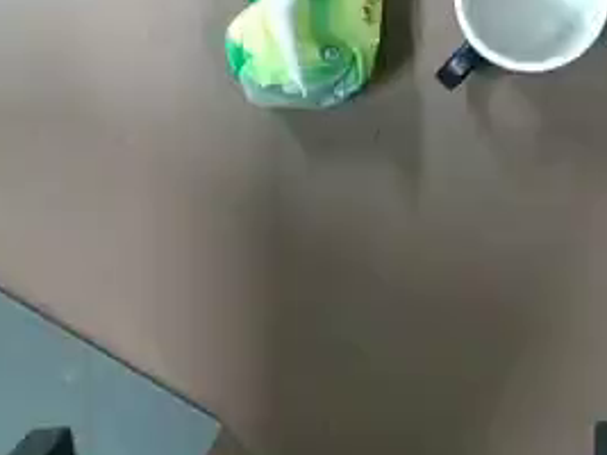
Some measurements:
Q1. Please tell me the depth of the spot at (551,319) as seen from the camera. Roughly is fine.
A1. Roughly 63 centimeters.

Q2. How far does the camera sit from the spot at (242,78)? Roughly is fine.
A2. Roughly 60 centimeters.

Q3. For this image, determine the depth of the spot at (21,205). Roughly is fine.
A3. Roughly 68 centimeters.

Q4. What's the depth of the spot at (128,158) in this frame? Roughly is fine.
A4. Roughly 66 centimeters.

